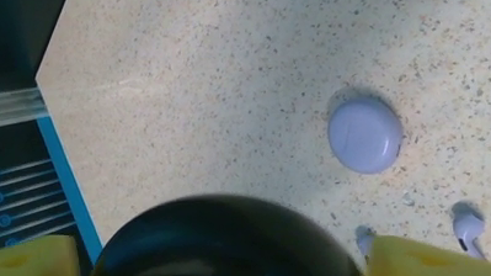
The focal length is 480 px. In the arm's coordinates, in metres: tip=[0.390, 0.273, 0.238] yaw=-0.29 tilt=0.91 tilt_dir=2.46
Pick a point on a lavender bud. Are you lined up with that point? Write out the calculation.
Lavender bud: at (467, 223)
Spot straight below the gripper: (220, 261)
Offset right in the image ≈ -0.040 m (as if seen from straight overhead; perspective puts the point's pixel right of the landing spot)
Offset up in the image ≈ -0.072 m (as if seen from straight overhead; perspective puts the point's pixel above the landing spot)
Image right, in the arm's axes = (cos(yaw), sin(yaw)) = (cos(-0.29), sin(-0.29)) = (0.958, -0.286)
Image up, in the arm's axes = (-sin(yaw), cos(yaw)) = (0.286, 0.958)
Move = offset right × image right + offset up × image up = -0.040 × (0.958, -0.286) + (-0.072) × (0.286, 0.958) = (-0.059, -0.058) m
Goal = tip + move = (0.390, 0.273) + (-0.059, -0.058) = (0.331, 0.215) m
Distance to move = √((-0.059)² + (-0.058)²) = 0.083 m
Lined up (within 0.02 m)? 0.083 ≥ 0.02, so no
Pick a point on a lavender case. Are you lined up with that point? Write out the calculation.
Lavender case: at (364, 134)
Spot straight below the gripper: (220, 261)
Offset right in the image ≈ -0.100 m (as if seen from straight overhead; perspective puts the point's pixel right of the landing spot)
Offset up in the image ≈ -0.031 m (as if seen from straight overhead; perspective puts the point's pixel above the landing spot)
Image right, in the arm's axes = (cos(yaw), sin(yaw)) = (cos(-0.29), sin(-0.29)) = (0.958, -0.286)
Image up, in the arm's axes = (-sin(yaw), cos(yaw)) = (0.286, 0.958)
Move = offset right × image right + offset up × image up = -0.100 × (0.958, -0.286) + (-0.031) × (0.286, 0.958) = (-0.105, -0.001) m
Goal = tip + move = (0.390, 0.273) + (-0.105, -0.001) = (0.285, 0.272) m
Distance to move = √((-0.105)² + (-0.001)²) = 0.105 m
Lined up (within 0.02 m)? 0.105 ≥ 0.02, so no
